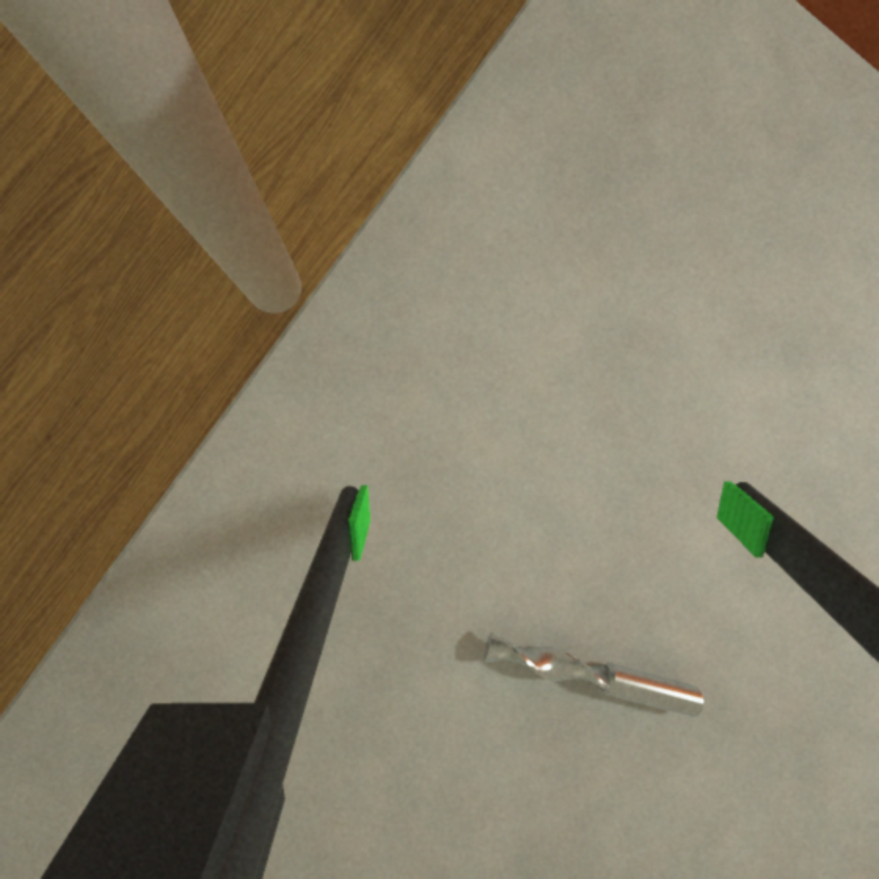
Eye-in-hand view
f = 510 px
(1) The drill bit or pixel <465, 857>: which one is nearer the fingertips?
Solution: the drill bit
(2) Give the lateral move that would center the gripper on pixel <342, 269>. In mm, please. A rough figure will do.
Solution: left: 67 mm
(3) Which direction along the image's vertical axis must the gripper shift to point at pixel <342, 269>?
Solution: up
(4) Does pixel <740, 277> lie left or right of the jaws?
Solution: right
